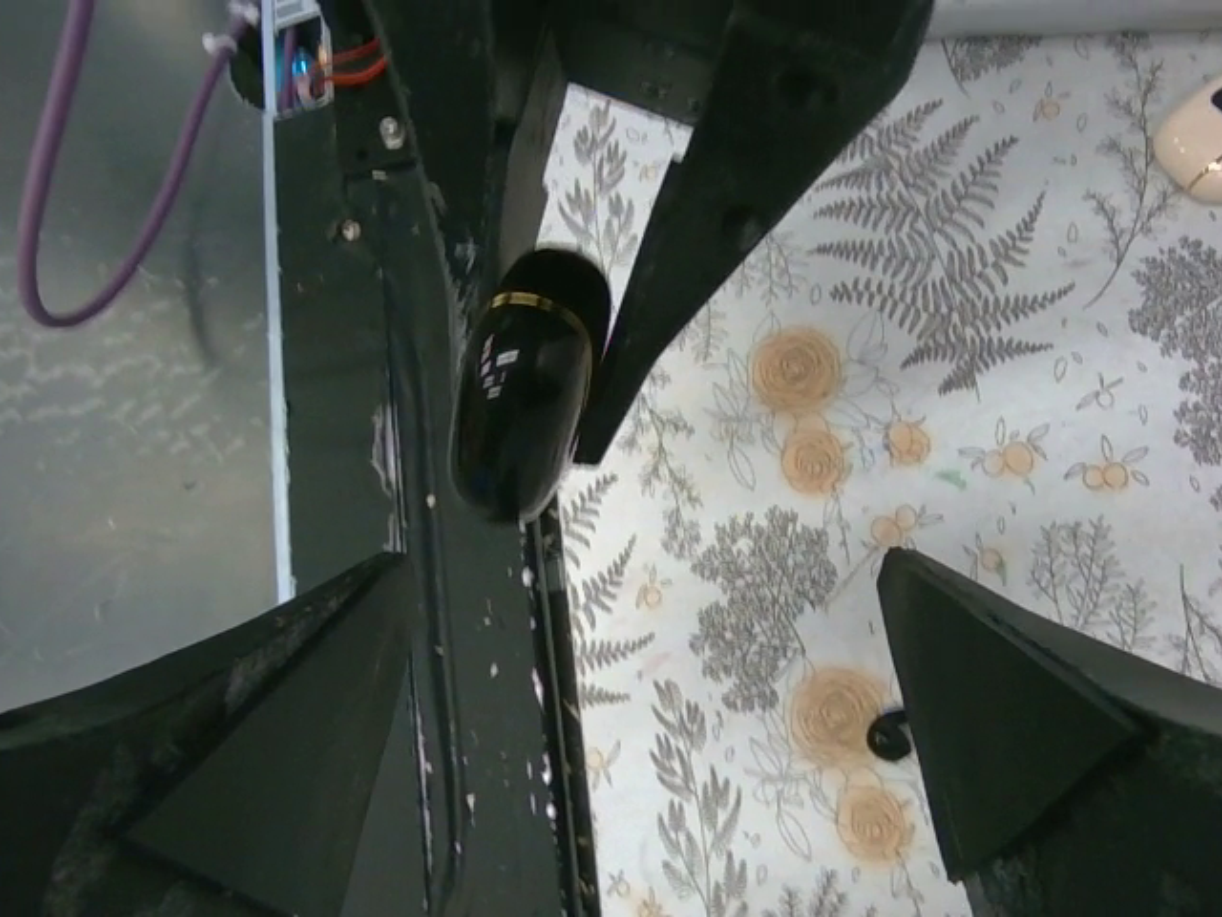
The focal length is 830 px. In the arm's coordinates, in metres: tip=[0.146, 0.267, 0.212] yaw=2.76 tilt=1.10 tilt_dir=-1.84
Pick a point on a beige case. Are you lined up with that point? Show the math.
Beige case: pixel (1219, 157)
Where the gripper would land, going straight down: (763, 614)
Error right in the image ≈ 0.186 m
Error up in the image ≈ 0.173 m
Image right, in the arm's axes = (cos(yaw), sin(yaw)) = (cos(2.76), sin(2.76)) = (-0.928, 0.372)
Image up, in the arm's axes = (-sin(yaw), cos(yaw)) = (-0.372, -0.928)
Move = error right × image right + error up × image up = 0.186 × (-0.928, 0.372) + 0.173 × (-0.372, -0.928) = (-0.237, -0.091) m
Target = tip + move = (0.146, 0.267) + (-0.237, -0.091) = (-0.091, 0.176) m
Length of the move = √((-0.237)² + (-0.091)²) = 0.254 m
Lined up (within 0.02 m)? 0.254 ≥ 0.02, so no
